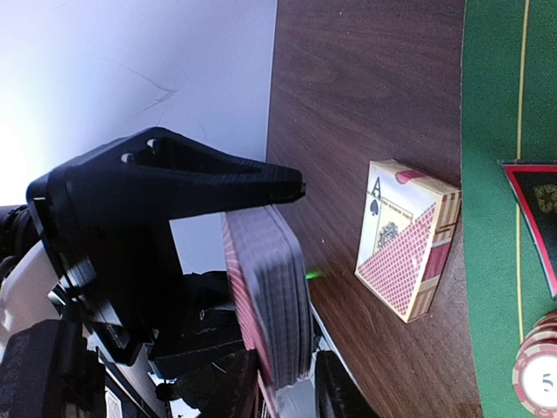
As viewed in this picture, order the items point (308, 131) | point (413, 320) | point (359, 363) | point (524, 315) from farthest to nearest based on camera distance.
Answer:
point (308, 131), point (359, 363), point (413, 320), point (524, 315)

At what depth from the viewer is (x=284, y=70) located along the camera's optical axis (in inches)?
13.89

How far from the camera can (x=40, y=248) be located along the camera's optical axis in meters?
0.090

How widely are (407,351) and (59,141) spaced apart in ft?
1.823

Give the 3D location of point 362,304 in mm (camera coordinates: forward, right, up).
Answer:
(257, 74, -90)

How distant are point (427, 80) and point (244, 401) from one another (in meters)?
0.183

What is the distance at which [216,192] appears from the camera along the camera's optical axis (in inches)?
3.73

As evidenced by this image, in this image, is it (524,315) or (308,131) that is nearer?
(524,315)

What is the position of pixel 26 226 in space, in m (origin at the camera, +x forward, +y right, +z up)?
(0.106, -0.125, -0.010)

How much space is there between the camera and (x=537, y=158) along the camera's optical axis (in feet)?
0.314

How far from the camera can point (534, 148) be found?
0.096 m

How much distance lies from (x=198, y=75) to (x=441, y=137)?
0.370m

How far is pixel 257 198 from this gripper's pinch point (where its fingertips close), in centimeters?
5.9

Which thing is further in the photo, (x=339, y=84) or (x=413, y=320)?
(x=339, y=84)

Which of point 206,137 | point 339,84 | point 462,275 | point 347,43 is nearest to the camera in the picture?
point 462,275

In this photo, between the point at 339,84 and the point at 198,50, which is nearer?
the point at 339,84

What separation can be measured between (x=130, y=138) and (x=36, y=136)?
17.56 inches

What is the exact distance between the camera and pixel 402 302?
6.88 inches

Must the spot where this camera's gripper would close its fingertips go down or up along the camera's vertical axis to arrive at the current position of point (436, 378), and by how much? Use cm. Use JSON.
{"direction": "down", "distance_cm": 6.9}

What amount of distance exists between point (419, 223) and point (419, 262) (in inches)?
0.92

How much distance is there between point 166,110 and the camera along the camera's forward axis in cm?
42.5

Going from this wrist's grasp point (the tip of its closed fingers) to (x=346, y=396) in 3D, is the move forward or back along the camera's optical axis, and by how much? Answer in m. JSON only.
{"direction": "back", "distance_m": 0.029}

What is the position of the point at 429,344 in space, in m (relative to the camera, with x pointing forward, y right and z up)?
(0.176, 0.104, -0.097)

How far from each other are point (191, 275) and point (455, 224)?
16.0cm

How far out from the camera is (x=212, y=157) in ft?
0.399

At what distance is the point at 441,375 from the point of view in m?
0.163

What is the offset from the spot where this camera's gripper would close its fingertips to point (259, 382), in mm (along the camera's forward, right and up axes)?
(-6, -9, -3)
